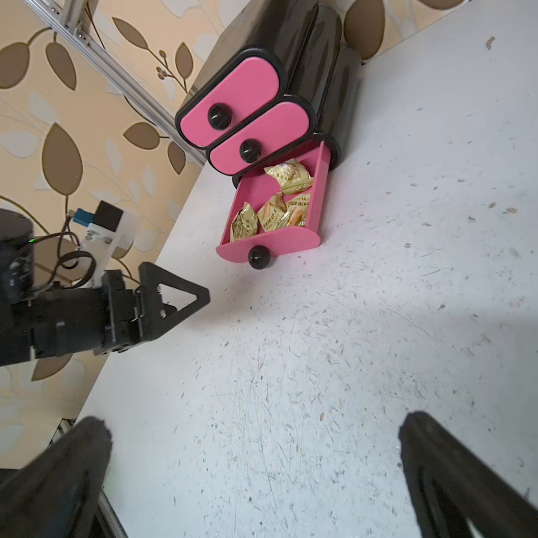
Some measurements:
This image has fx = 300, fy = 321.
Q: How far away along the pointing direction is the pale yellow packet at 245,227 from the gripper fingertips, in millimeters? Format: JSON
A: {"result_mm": 366}
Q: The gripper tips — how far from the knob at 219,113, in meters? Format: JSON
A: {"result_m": 0.376}
